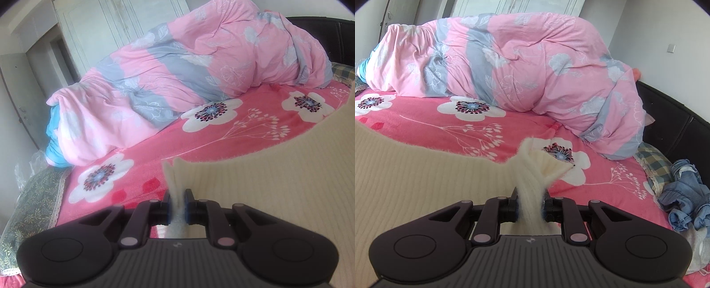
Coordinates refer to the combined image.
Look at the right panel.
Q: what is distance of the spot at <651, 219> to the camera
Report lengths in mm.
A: 374
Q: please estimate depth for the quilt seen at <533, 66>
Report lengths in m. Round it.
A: 0.56
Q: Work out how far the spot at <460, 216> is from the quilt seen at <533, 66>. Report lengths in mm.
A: 600
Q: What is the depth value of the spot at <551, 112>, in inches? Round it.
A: 27
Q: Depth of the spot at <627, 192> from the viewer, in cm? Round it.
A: 47
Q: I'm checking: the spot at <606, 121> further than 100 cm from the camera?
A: Nope
